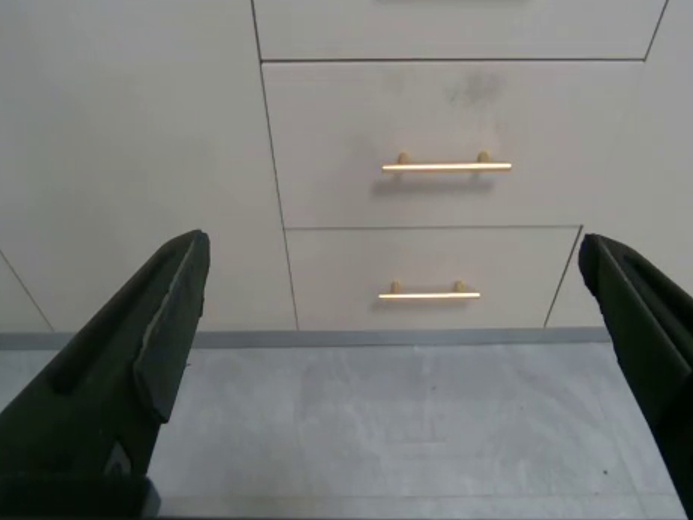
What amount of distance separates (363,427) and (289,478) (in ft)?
0.436

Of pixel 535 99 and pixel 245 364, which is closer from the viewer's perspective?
pixel 535 99

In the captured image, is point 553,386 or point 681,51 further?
point 553,386

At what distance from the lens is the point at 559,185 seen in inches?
23.51

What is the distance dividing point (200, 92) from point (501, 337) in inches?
25.03

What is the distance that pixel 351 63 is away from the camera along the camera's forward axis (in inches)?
19.67

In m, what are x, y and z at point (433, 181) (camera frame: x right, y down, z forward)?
(0.105, -0.095, 0.592)

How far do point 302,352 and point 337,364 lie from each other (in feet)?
0.214

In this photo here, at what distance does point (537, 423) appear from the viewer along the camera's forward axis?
77.6 centimetres

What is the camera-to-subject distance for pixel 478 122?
54.1cm

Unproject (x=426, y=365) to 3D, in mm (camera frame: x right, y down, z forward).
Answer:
(137, 183, 847)

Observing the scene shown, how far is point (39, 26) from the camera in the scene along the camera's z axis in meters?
0.481

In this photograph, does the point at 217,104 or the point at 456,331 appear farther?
the point at 456,331

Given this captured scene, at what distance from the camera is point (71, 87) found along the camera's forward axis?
1.712 feet

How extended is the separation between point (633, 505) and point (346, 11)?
74.9 cm

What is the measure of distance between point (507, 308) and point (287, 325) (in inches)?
13.34

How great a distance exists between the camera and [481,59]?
495mm

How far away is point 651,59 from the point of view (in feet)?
1.630

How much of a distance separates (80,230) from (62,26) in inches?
10.32

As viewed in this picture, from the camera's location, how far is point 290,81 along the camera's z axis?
0.514m

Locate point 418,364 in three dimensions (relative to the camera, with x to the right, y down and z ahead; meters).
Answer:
(0.125, 0.180, 0.849)
